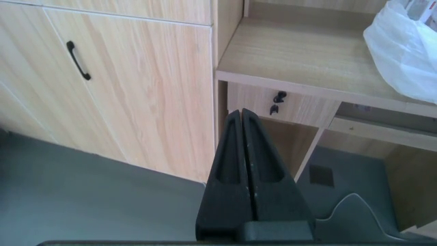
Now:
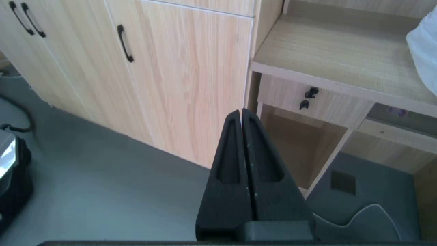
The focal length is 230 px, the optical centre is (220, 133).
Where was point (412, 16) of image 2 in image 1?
[367, 11]
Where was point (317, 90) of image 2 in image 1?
[285, 94]
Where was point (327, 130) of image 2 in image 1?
[300, 129]
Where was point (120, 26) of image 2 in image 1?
[70, 43]
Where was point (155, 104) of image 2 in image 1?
[121, 120]
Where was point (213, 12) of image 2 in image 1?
[168, 23]
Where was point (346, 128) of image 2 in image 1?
[317, 128]
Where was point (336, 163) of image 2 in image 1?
[313, 158]
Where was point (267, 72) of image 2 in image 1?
[233, 79]
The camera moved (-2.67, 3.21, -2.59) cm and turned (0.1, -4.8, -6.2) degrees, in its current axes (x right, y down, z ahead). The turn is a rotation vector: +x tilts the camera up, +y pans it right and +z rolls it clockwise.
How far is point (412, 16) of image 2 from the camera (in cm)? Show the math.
Same point in image 1: (367, 11)
Lens distortion: small
With the camera's turn undone = (367, 11) rotated by (-0.1, 4.8, 6.2) degrees = (409, 23)
Disparity in y = 23 − 16 = 7 px, too small to triangulate
Estimated depth ≈ 71.0 cm
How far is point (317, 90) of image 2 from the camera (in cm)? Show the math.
Same point in image 1: (285, 94)
Lens distortion: small
With the camera's turn undone = (285, 94) rotated by (-0.1, 4.8, 6.2) degrees = (310, 102)
Disparity in y = 102 − 90 = 12 px
Pixels from centre = 102 − 133 = -31 px
Depth = (focal length × move down − pixels from centre × move ahead) ÷ disparity = (230 × 3.21 − (-31) × (-2.59)) ÷ 12 = (738.3 − 80.29) ÷ 12 = 658.01 ÷ 12 = 54.8 cm
